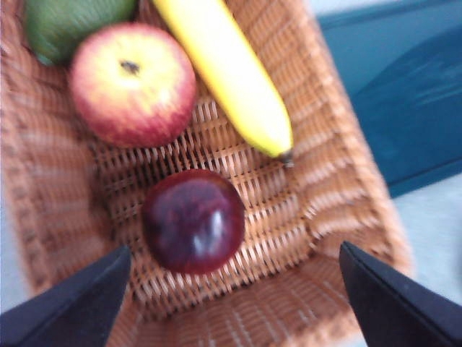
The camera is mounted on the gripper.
how do i move the hand so it points straight at the green fruit located at (68, 22), left/right and up/down
Answer:
left 3.8 in, then up 3.4 in
Looking at the image, is the basket located at (318, 196) situated on the gripper's left or right?
Answer:
right
to reach the plum located at (193, 220) do the jaws go right?
Answer:
nope
please estimate depth for the basket located at (318, 196)
Answer:
around 8.8 in
does the banana located at (227, 76) fall within 2 in of gripper tips
Answer:
nope
how far forward must the claw go to be level with the plum located at (193, 220)
Answer:
around 1.7 in
